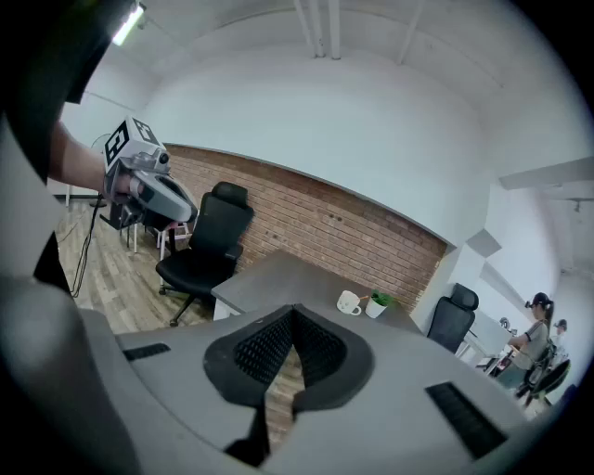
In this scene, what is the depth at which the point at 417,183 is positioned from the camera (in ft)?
2.755

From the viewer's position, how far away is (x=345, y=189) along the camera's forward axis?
998 millimetres

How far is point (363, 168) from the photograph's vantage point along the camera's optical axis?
91.7 centimetres

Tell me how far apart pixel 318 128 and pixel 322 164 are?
0.317 meters

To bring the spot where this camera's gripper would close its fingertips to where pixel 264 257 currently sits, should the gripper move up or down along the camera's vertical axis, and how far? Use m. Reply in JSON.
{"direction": "down", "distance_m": 0.094}

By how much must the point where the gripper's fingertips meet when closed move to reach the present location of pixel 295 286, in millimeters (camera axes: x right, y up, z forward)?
(0, -224, 644)

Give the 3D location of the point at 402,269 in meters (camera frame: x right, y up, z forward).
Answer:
(0.928, -0.293, 1.049)

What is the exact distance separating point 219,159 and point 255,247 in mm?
1048

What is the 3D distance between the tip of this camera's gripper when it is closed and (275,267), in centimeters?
78.8

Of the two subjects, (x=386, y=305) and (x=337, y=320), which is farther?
(x=386, y=305)

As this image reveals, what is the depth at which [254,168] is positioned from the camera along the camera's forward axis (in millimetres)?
1228

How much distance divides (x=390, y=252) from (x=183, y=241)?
1.937 meters

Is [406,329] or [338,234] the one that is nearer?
[406,329]

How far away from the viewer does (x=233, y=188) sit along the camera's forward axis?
1.189 metres

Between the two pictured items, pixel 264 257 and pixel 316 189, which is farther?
pixel 316 189

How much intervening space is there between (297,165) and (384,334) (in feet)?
4.038

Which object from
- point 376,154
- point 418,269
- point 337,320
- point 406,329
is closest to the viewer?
point 337,320

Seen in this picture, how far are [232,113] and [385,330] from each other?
7.006 ft

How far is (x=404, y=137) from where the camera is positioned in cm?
80.9

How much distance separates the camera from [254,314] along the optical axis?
1.485 feet

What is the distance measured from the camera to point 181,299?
1.029 meters

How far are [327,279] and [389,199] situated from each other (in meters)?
0.748

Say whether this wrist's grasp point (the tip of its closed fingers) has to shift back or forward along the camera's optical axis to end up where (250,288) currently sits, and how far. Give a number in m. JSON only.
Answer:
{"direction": "forward", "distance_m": 0.471}

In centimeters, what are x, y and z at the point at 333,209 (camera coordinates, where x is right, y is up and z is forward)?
(30.3, 22.4, 112.5)

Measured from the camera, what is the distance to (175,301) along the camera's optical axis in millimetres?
971

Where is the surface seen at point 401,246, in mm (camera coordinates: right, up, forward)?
(892, -86, 1036)

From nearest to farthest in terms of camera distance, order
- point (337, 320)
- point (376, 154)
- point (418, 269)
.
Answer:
1. point (337, 320)
2. point (376, 154)
3. point (418, 269)
